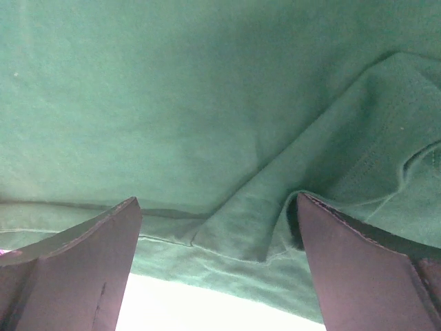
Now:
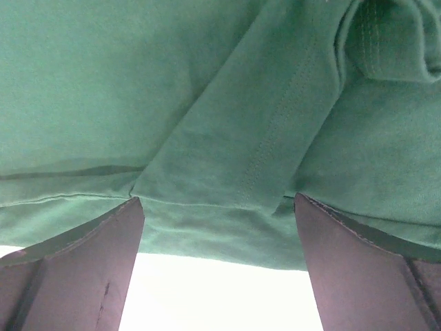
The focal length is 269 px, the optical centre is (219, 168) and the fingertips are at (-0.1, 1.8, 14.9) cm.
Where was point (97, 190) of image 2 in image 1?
[161, 235]
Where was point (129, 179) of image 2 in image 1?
[191, 227]
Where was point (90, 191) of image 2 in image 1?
[155, 235]
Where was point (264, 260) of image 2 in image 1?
[312, 314]
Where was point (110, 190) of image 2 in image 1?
[173, 236]
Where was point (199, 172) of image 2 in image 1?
[256, 232]
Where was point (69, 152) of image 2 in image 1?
[137, 193]
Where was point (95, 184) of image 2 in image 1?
[160, 228]
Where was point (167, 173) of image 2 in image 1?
[226, 230]
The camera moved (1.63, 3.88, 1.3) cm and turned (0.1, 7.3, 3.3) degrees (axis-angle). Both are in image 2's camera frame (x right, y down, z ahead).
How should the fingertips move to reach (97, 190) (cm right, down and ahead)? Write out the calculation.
Same point in image 1: (161, 235)
Lens distortion: small
Corrected for the turn = (161, 235) rotated by (-0.1, -7.3, -3.3) degrees = (128, 242)
Parallax in y = 242 − 190 = 52 px
Pixels from centre = 242 − 168 = 74 px
Depth = (focal length × move down − pixels from centre × move ahead) / parallax = (269 × 3.88 − 74 × 1.3) / 52 = (1043.72 − 96.2) / 52 = 947.52 / 52 = 18.2 cm
Right of the camera = (x − centre x) × depth / focal length = (97 − 219) × 18.2 / 269 = -8.3 cm
Down from the camera = (y − centre y) × depth / focal length = (190 − 168) × 18.2 / 269 = 1.5 cm
From the fingertips = (right, down, depth) − fingertips = (-8.3, 1.5, 18.2) − (-0.1, 1.8, 14.9) = (-8.2, -0.3, 3.3) cm
Between the fingers? no
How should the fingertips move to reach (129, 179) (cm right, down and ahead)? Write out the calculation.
Same point in image 1: (191, 227)
Lens distortion: small
Corrected for the turn = (191, 227) rotated by (-0.1, -7.3, -3.3) degrees = (159, 231)
Parallax in y = 231 − 179 = 52 px
Pixels from centre = 231 − 168 = 63 px
Depth = (focal length × move down − pixels from centre × move ahead) / parallax = (269 × 3.88 − 63 × 1.3) / 52 = (1043.72 − 81.9) / 52 = 961.82 / 52 = 18.5 cm
Right of the camera = (x − centre x) × depth / focal length = (129 − 219) × 18.5 / 269 = -6.2 cm
Down from the camera = (y − centre y) × depth / focal length = (179 − 168) × 18.5 / 269 = 0.8 cm
From the fingertips = (right, down, depth) − fingertips = (-6.2, 0.8, 18.5) − (-0.1, 1.8, 14.9) = (-6.1, -1.0, 3.6) cm
Between the fingers? no
